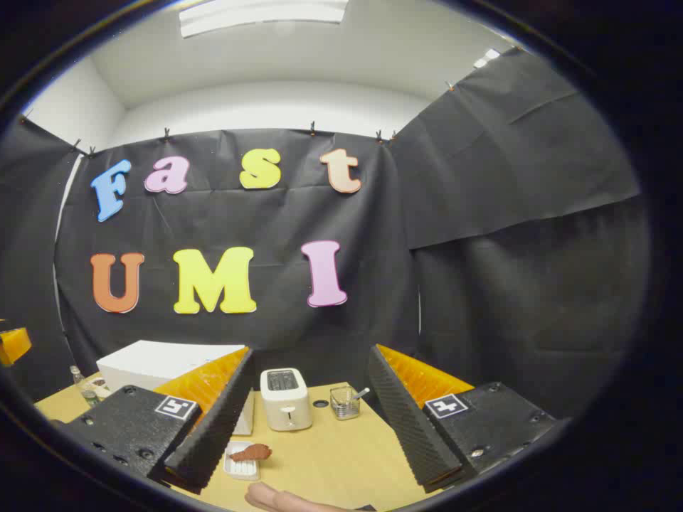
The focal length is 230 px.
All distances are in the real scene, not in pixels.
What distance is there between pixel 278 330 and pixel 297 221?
0.528 m

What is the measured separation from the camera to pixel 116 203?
0.652 meters

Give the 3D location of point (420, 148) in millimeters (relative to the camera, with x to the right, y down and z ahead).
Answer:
(410, -591, 971)

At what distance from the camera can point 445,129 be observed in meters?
0.794

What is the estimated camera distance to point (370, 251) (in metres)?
1.060

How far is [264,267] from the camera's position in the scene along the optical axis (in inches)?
35.53

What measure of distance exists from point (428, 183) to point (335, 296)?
71.0cm

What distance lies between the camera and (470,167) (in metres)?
0.722

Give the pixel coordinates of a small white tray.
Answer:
(241,466)

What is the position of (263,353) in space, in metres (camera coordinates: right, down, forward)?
(-0.305, 0.457, 0.816)

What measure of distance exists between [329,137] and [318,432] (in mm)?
1474

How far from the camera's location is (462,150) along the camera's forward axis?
29.20 inches

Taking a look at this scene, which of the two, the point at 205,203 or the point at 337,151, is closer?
the point at 205,203

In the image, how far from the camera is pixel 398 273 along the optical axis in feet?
3.462

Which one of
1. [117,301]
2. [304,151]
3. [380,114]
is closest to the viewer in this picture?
[117,301]

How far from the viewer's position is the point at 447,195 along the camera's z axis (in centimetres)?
85.8

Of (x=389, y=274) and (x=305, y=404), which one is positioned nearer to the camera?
(x=305, y=404)

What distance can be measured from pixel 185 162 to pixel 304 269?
2.762ft
